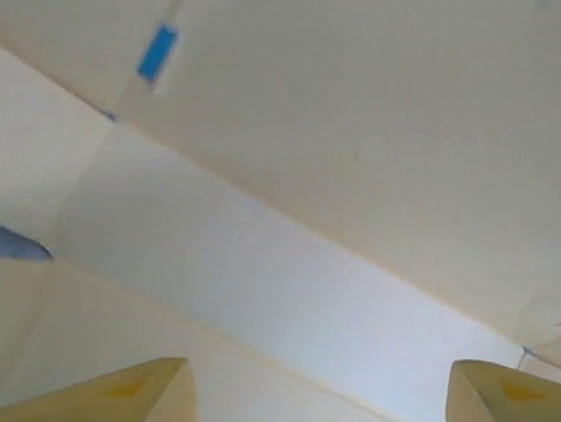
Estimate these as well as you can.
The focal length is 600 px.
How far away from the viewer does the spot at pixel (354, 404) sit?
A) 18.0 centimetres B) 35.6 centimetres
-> A) 18.0 centimetres
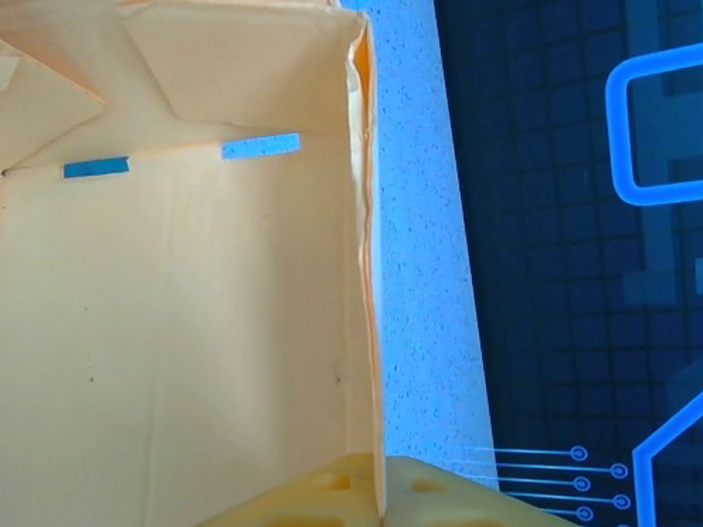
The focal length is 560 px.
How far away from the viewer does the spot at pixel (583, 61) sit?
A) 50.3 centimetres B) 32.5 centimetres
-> A) 50.3 centimetres
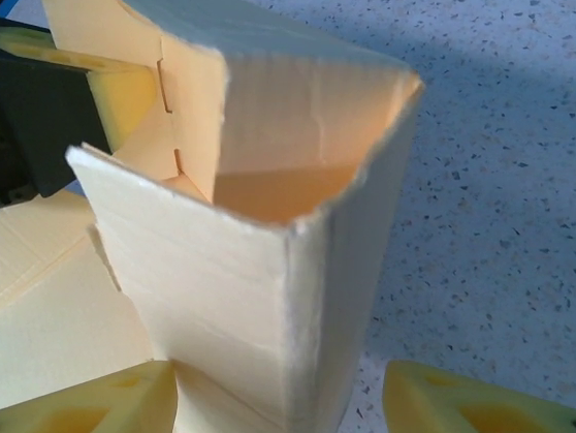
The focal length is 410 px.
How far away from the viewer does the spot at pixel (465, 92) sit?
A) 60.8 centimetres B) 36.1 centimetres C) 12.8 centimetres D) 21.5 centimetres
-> D) 21.5 centimetres
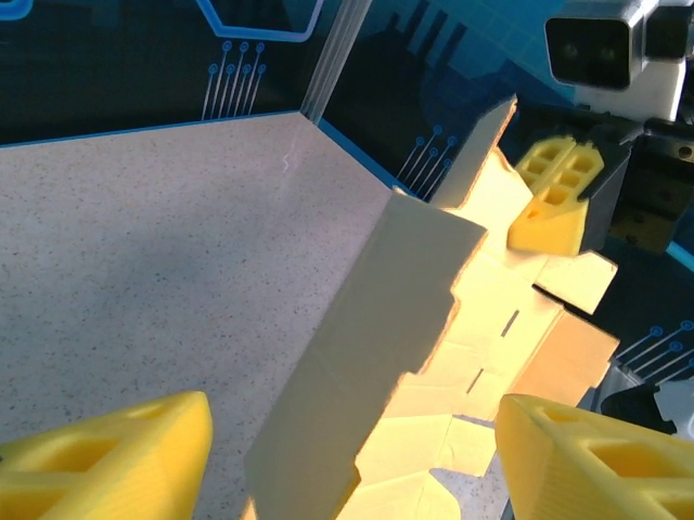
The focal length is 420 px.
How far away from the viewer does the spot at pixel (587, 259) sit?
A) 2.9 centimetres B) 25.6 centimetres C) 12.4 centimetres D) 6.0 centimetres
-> B) 25.6 centimetres
